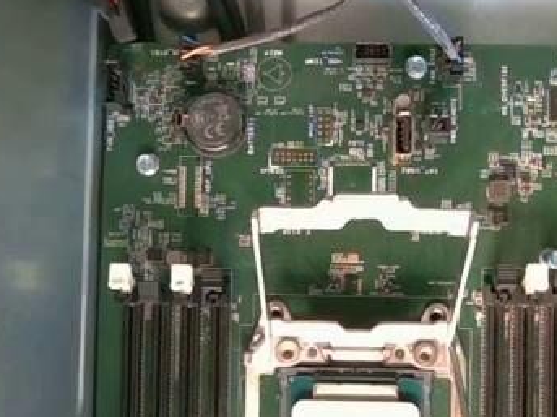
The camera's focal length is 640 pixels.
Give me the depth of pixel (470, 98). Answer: approximately 0.224 m
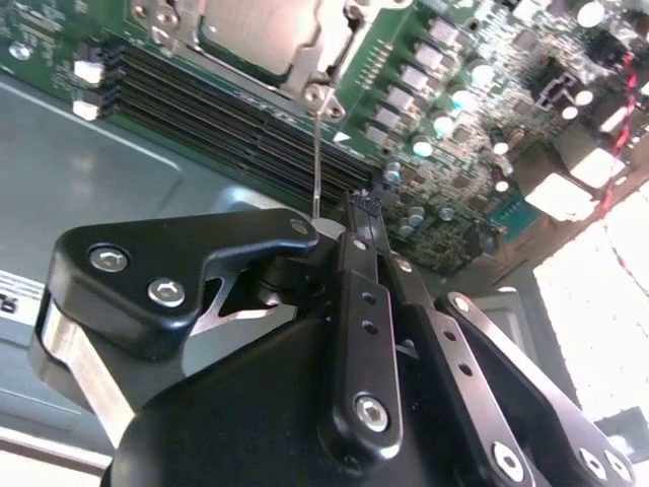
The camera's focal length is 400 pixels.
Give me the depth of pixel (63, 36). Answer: approximately 0.183 m
